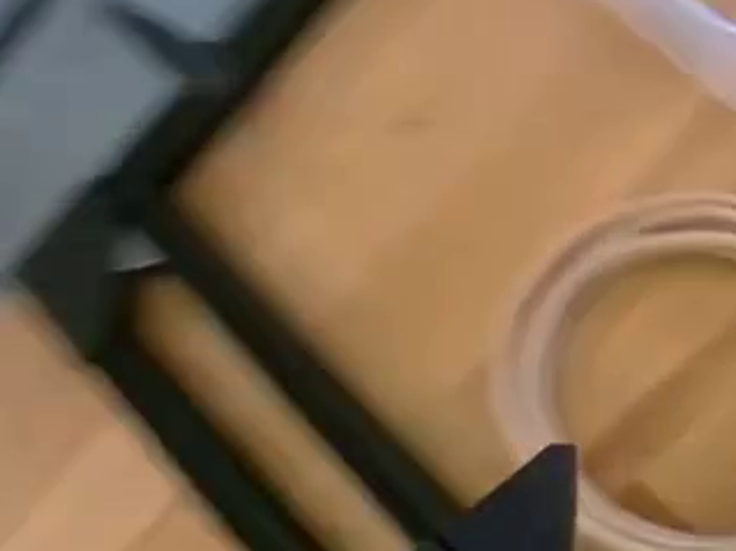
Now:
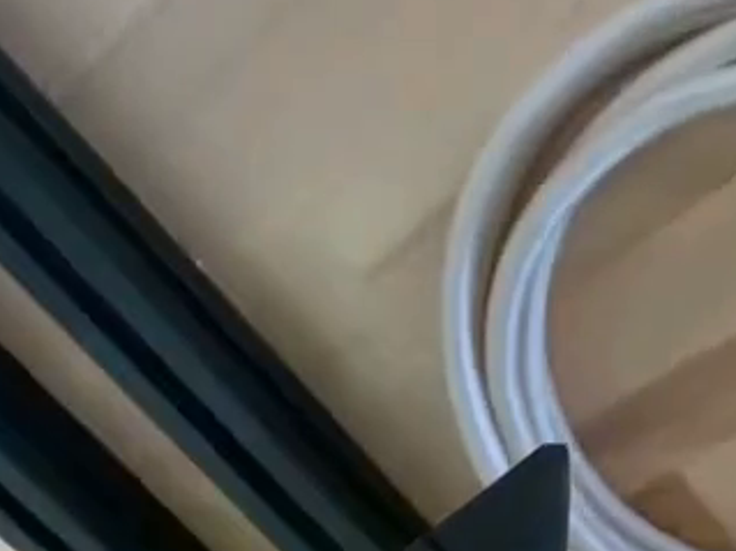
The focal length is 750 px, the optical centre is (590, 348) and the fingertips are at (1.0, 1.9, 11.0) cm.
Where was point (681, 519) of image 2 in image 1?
[648, 509]
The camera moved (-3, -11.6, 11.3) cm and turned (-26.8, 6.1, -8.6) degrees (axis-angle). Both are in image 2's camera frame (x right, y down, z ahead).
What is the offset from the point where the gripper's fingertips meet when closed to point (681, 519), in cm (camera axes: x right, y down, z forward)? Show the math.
Same point in image 1: (648, 509)
Lens distortion: small
Corrected for the turn = (648, 509) rotated by (26.8, -6.1, 8.6) degrees = (569, 153)
Parallax in y = 153 - 519 = -366 px
Pixels from centre = 153 - 348 = -195 px
Depth = (focal length · move down - pixels from centre · move ahead) / parallax = (750 · (-11.6) - (-195) · 11.3) / (-366) = (-8700 - (-2203.5)) / (-366) = -6496.5 / (-366) = 17.8 cm
Right of the camera = (x - centre x) · depth / focal length = (681 - 590) · 17.8 / 750 = 2.2 cm
Down from the camera = (y - centre y) · depth / focal length = (519 - 348) · 17.8 / 750 = 4.1 cm
From the fingertips = (right, down, depth) - fingertips = (2.2, 4.1, 17.8) - (1.0, 1.9, 11.0) = (1.2, 2.2, 6.8) cm
Would closing now pinch that exact spot? no
